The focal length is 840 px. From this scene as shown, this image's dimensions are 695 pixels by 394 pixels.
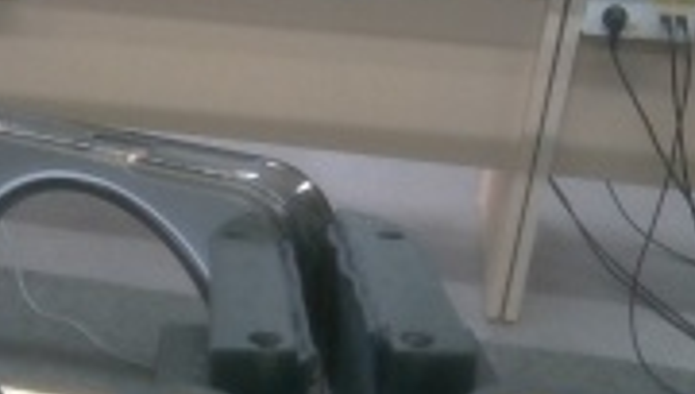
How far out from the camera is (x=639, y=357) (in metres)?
1.680

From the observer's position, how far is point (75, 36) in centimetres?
157.8

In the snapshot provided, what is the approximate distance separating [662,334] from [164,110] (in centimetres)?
108.5

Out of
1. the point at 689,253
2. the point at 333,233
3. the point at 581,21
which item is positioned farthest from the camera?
the point at 689,253

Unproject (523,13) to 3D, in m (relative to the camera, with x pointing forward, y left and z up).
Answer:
(1.519, -0.296, 0.316)

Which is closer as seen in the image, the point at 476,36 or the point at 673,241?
the point at 476,36

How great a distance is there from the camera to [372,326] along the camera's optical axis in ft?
0.264

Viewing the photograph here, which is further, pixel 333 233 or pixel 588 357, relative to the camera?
pixel 588 357

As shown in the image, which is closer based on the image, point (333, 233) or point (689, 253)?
point (333, 233)

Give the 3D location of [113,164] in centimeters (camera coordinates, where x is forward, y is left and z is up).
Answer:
(12.9, 3.7, 0.5)

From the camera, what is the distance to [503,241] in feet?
5.589

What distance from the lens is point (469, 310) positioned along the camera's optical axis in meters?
1.783

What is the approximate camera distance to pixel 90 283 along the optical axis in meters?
1.707

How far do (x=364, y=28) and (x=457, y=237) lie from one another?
701 millimetres

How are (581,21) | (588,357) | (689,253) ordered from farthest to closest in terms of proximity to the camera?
(689,253), (588,357), (581,21)

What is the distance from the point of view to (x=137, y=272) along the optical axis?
5.805ft

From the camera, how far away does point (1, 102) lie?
1.656m

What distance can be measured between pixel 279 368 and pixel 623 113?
1.543 m

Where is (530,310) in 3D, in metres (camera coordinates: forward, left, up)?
(1.793, -0.368, -0.236)

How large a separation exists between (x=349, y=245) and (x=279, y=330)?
0.069ft

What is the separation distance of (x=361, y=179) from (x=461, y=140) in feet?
2.463

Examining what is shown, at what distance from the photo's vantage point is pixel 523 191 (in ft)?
5.404

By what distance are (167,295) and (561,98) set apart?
2.779ft
